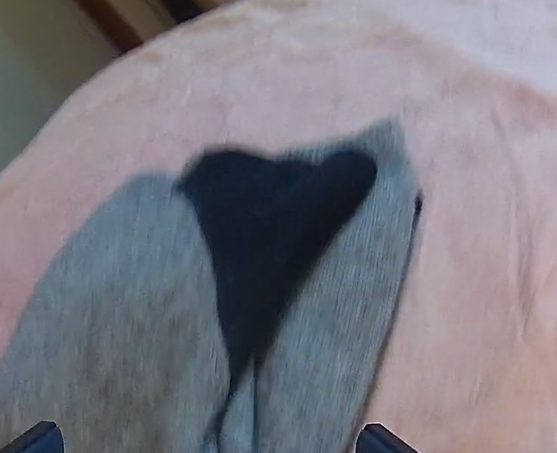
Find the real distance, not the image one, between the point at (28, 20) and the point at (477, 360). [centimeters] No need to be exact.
Around 136 centimeters.
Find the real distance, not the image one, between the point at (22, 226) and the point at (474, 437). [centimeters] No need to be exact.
Around 49 centimeters.
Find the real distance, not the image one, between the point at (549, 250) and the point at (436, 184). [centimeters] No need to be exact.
Around 7 centimeters.
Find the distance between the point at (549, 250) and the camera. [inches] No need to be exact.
The depth is 8 inches.
